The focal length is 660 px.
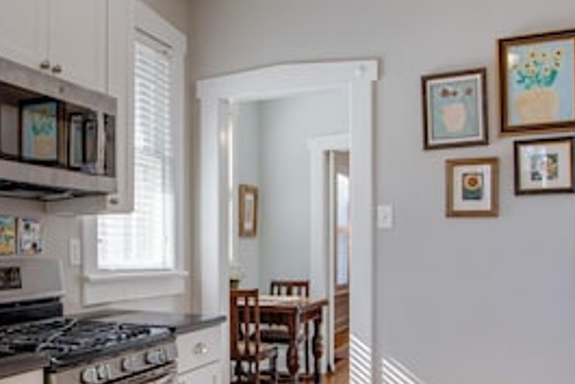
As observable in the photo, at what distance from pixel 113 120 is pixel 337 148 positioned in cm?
412

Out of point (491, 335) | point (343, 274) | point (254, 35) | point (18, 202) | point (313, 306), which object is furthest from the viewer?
point (343, 274)

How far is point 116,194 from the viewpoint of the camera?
2682 millimetres

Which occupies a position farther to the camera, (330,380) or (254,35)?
(330,380)

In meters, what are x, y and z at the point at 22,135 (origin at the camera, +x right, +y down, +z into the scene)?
(-0.88, -0.18, 2.11)

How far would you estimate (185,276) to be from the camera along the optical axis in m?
3.90

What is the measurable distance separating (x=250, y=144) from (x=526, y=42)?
363 cm

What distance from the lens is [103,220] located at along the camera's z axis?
10.2 feet

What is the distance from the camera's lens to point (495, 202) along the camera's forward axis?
345 centimetres

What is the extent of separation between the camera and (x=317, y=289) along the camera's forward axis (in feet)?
20.9

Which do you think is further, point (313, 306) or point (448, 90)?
point (313, 306)

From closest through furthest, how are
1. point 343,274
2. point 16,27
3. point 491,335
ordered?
1. point 16,27
2. point 491,335
3. point 343,274

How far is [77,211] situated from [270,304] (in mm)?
2518

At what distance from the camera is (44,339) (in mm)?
2072

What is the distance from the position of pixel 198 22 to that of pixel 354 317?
6.72ft

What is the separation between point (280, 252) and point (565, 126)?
3732 mm

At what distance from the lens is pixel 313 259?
6443 millimetres

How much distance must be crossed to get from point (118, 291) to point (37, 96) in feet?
4.21

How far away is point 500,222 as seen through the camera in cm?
344

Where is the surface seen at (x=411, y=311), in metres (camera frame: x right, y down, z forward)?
(0.64, 0.65, 3.56)

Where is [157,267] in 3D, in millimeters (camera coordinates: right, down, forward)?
(-750, 438, 3651)

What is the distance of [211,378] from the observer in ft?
9.04

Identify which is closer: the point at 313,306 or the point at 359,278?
the point at 359,278
